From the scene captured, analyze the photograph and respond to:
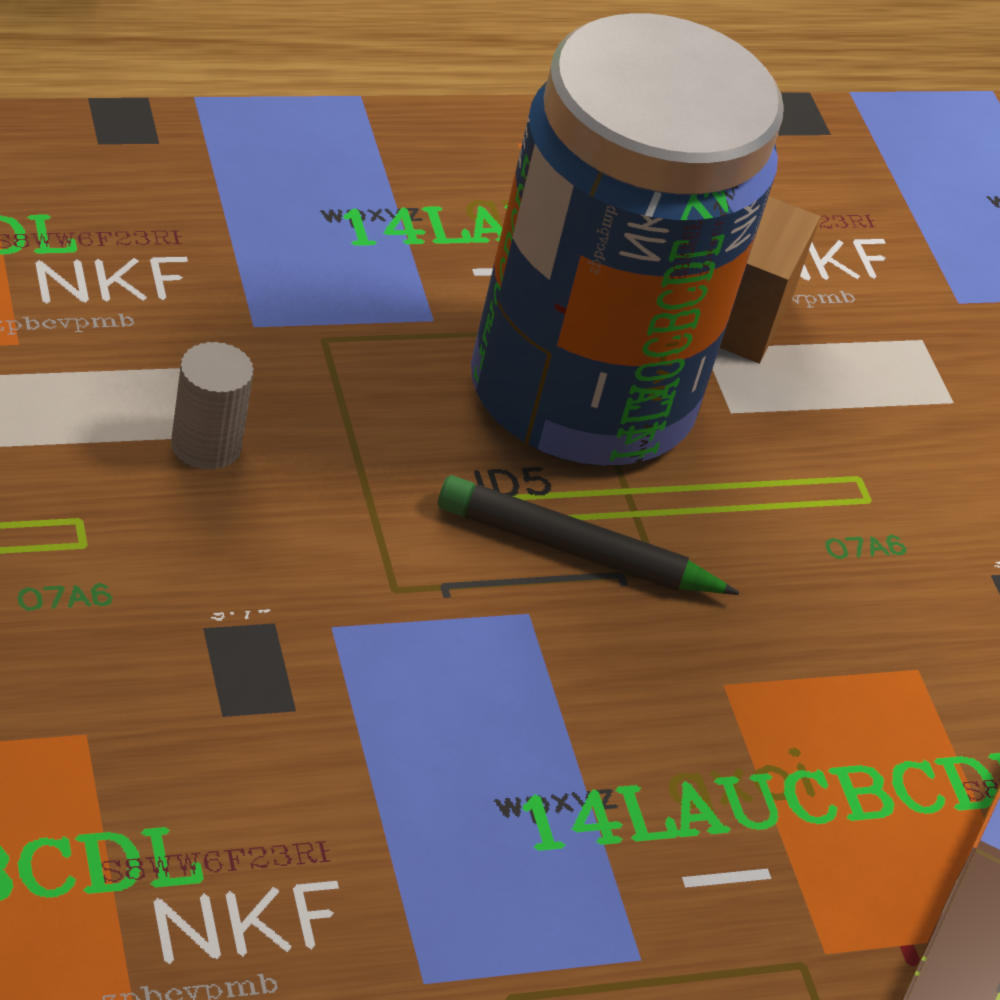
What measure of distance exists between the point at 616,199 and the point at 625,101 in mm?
28

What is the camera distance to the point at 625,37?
0.755m

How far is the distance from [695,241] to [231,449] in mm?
151

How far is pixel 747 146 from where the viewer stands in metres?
0.731

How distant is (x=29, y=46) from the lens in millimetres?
1985

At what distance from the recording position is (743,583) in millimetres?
787

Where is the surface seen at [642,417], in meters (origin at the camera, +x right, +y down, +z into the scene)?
(0.043, -0.025, 0.791)

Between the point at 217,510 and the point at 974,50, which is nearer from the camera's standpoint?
the point at 217,510

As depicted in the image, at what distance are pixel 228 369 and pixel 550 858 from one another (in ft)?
0.569

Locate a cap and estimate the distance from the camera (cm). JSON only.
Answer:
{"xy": [211, 405], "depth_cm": 76.2}

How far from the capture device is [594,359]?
77.2cm

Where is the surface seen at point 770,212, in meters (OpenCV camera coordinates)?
(0.088, -0.093, 0.854)

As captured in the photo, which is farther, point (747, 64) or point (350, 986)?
point (747, 64)

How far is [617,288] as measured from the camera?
0.752 meters

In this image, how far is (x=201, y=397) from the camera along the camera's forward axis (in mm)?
760

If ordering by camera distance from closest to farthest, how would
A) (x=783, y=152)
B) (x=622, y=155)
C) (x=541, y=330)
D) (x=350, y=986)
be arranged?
(x=350, y=986), (x=622, y=155), (x=541, y=330), (x=783, y=152)

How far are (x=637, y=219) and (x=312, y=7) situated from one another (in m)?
1.397

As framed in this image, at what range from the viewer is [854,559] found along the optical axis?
2.633 feet
